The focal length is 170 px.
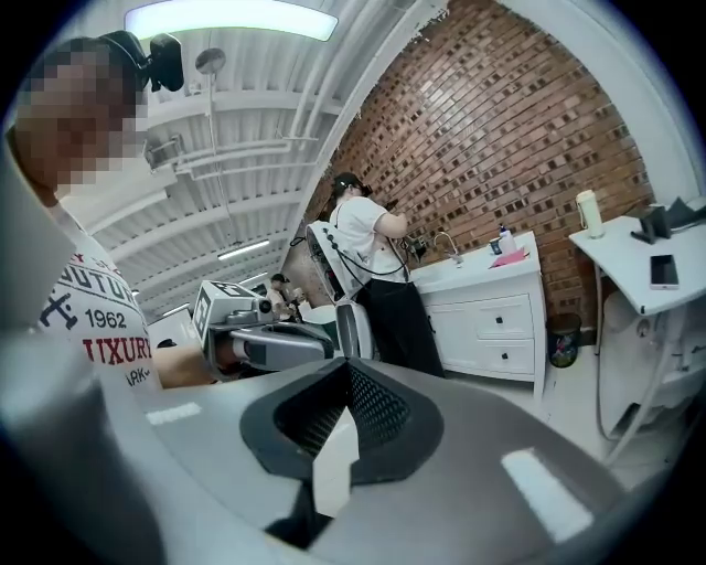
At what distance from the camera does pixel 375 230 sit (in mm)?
870

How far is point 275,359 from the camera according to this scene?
15.1cm

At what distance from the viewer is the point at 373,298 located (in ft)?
3.075

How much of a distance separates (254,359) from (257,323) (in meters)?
0.067

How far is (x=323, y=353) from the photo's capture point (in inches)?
5.73

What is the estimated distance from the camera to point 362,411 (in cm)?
8.3

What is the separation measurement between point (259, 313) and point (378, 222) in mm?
760

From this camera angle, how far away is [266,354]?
153 mm

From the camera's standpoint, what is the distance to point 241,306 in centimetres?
21.5

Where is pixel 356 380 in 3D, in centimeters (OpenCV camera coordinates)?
(0.3, 6.1, 9.1)

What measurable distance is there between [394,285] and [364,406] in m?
0.876

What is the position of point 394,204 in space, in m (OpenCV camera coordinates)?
(0.420, -0.737, 1.574)

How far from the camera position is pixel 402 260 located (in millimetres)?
946

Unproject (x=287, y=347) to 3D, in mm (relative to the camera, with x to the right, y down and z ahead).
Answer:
(-63, 67, 148)

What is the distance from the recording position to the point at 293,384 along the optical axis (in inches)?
2.70

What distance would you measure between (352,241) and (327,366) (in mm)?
864
